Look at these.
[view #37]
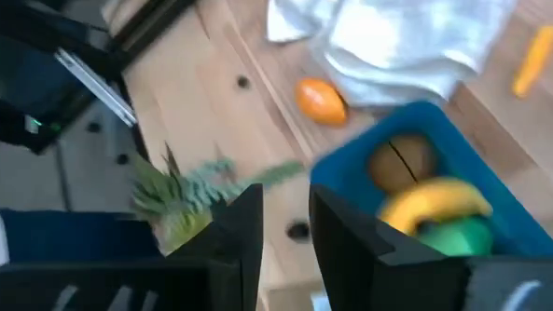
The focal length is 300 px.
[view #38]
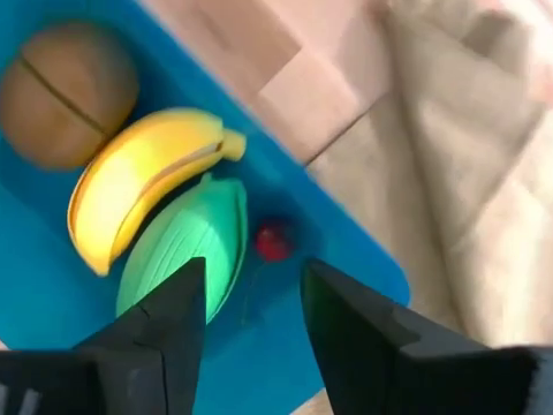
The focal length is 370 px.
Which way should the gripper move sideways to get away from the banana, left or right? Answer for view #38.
Right
